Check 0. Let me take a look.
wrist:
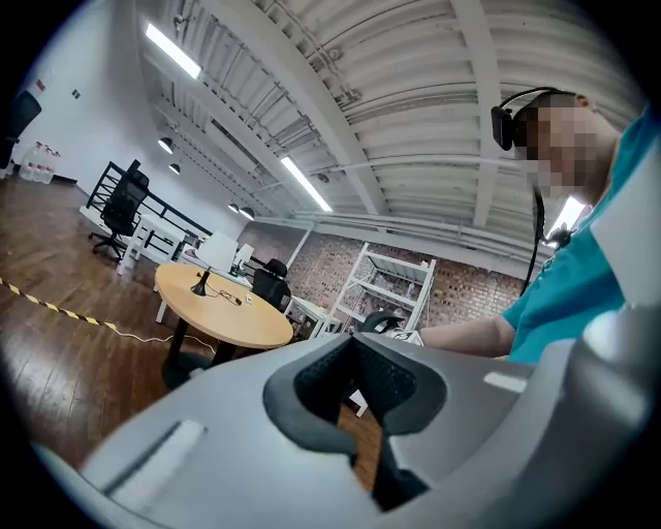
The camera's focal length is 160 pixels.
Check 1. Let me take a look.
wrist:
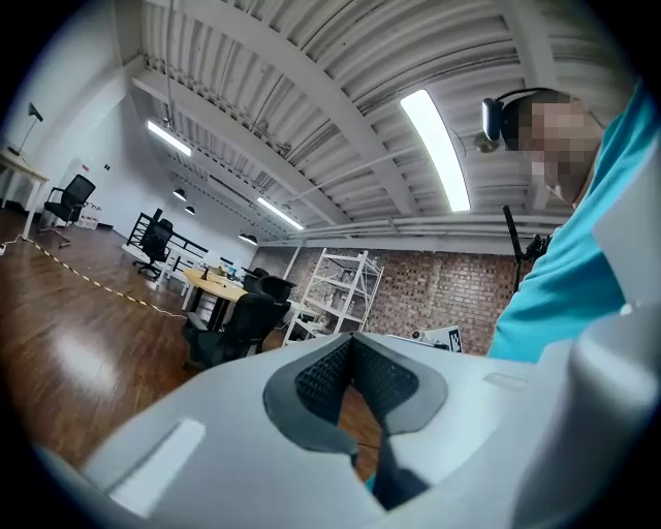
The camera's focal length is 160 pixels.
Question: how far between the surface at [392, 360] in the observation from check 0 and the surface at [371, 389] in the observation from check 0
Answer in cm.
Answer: about 3.2 cm

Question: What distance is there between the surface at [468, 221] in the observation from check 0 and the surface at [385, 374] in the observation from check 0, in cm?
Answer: about 346.1 cm

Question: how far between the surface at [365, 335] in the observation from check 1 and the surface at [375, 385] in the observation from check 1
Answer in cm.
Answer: about 3.1 cm

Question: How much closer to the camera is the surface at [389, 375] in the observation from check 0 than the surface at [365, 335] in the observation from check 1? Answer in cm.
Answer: 2.8 cm

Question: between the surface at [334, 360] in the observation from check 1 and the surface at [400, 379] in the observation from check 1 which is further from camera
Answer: the surface at [334, 360] in the observation from check 1

